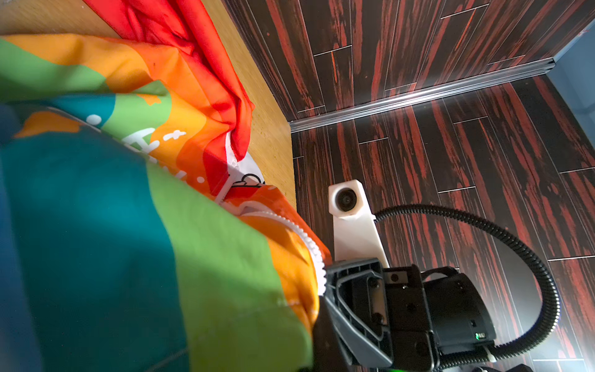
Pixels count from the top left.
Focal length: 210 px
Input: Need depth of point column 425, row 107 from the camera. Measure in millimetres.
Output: 792mm
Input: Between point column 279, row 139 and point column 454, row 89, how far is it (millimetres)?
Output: 667mm
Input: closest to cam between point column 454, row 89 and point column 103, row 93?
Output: point column 103, row 93
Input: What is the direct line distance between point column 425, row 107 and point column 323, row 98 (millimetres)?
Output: 385mm
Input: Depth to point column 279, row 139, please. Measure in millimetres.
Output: 668mm
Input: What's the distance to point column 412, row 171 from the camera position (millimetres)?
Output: 738mm
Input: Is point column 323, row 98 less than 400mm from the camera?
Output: no
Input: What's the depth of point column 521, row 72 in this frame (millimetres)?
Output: 729mm
